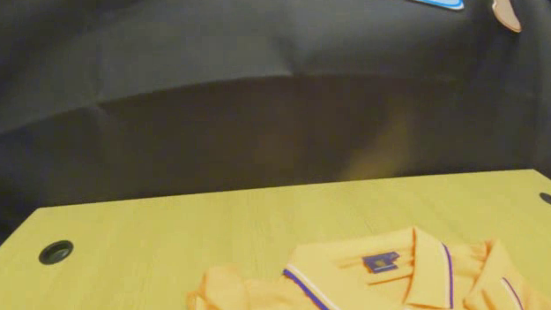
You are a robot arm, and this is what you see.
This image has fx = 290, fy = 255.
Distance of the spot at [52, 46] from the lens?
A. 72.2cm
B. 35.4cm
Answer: B
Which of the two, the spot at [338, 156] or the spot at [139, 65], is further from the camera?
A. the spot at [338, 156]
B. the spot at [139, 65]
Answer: A
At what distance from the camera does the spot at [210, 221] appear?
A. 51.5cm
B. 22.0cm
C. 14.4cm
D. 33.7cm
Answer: D
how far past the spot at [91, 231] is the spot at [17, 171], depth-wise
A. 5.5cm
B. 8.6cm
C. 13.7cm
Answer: B
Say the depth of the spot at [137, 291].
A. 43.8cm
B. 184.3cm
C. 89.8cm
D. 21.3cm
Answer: D
